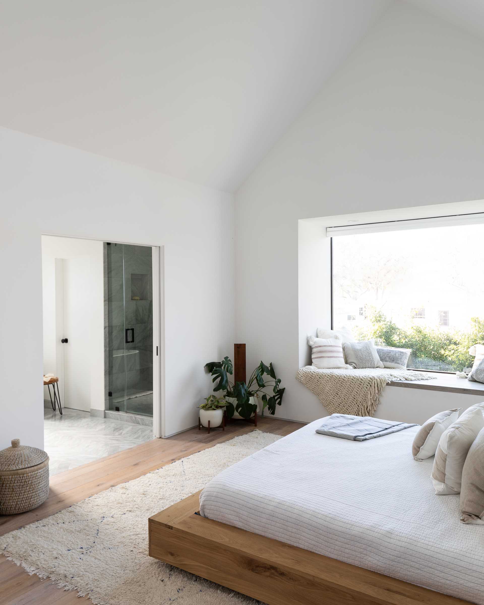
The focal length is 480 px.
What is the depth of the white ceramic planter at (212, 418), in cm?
472.3
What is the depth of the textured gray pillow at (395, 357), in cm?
523.0
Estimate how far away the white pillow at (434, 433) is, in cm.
261.5
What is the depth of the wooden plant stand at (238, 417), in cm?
509.4
